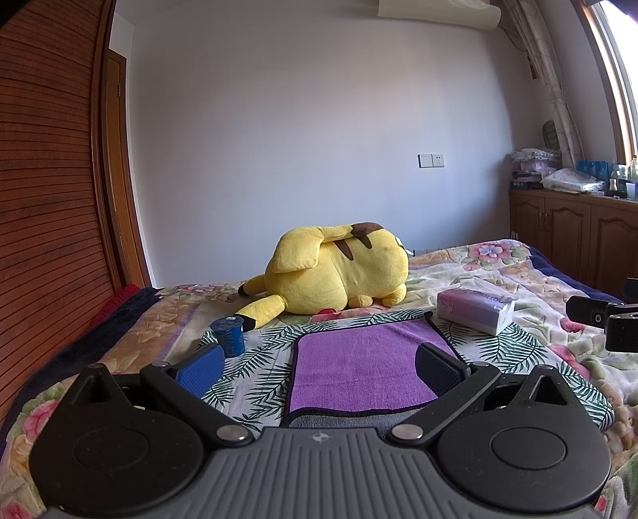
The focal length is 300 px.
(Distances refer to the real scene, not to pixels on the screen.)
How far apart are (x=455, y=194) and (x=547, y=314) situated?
1311 millimetres

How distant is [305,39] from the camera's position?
1.401 m

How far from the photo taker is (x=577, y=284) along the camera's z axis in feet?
2.148

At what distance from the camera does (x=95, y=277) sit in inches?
27.08

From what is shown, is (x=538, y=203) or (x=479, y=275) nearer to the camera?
(x=479, y=275)

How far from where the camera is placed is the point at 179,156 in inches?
62.63

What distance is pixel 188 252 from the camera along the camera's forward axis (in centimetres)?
176.7

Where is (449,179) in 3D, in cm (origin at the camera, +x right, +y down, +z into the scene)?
(78.7, -59.7, 164.9)

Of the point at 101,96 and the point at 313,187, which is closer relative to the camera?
the point at 101,96

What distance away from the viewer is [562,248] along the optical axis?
1.214 metres

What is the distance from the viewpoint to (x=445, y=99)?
1507 millimetres

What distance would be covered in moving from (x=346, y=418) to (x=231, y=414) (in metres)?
0.174

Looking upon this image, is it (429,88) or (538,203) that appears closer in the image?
(538,203)

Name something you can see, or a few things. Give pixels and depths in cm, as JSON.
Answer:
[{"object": "small blue cup", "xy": [228, 335], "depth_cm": 53.0}, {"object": "floral bed", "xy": [518, 275], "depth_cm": 80.2}, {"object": "yellow plush toy", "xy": [339, 271], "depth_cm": 74.9}, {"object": "tissue pack", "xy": [474, 310], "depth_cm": 52.1}]

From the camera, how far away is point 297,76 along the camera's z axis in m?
1.476

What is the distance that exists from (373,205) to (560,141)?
1.304 m

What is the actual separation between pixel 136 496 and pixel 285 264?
2.196ft

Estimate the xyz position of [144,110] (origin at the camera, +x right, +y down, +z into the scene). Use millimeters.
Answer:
(-1176, -1102, 1482)
